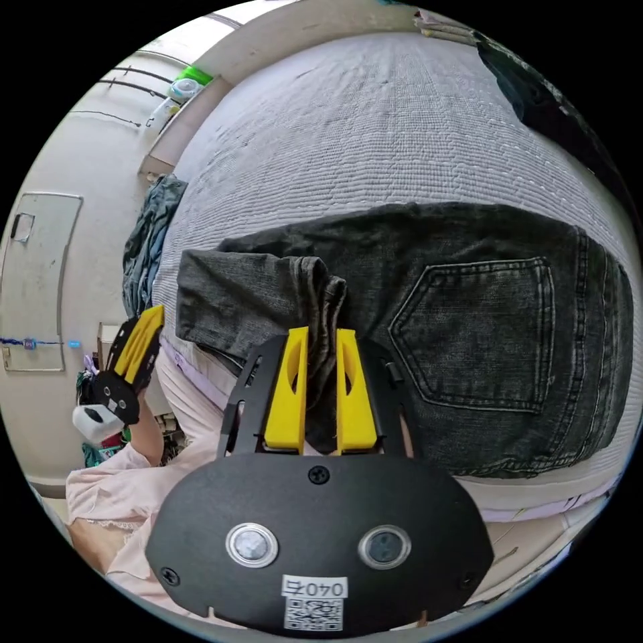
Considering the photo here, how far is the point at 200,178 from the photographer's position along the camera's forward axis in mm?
456

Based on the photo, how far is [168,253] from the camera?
48.9cm

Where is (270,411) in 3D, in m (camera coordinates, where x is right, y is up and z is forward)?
(-0.020, -0.033, 0.068)

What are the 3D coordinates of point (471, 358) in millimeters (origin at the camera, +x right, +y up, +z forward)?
(116, -24, 117)

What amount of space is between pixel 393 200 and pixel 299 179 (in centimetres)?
15.6

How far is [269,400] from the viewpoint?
0.07 m

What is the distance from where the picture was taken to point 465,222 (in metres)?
0.11

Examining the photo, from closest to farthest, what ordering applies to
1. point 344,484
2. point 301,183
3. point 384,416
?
1. point 344,484
2. point 384,416
3. point 301,183

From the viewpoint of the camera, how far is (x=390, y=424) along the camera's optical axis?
6.3cm

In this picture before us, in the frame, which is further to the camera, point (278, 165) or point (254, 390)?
point (278, 165)

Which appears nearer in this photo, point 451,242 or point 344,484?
point 344,484

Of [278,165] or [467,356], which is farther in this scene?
[278,165]

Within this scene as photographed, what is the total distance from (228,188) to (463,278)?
0.48 m

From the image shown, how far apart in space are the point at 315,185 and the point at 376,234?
0.15 metres

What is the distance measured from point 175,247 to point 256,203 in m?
0.39

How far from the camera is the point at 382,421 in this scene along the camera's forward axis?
0.210 feet

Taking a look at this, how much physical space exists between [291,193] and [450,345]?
283mm

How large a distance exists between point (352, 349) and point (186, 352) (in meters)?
0.45

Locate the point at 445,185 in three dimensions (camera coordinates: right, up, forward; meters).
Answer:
(0.136, 0.155, 0.143)

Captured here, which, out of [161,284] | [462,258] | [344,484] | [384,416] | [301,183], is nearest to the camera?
[344,484]

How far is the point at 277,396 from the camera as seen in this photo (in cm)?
7.4

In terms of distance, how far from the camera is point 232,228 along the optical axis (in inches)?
11.90

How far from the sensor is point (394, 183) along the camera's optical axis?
0.559 ft
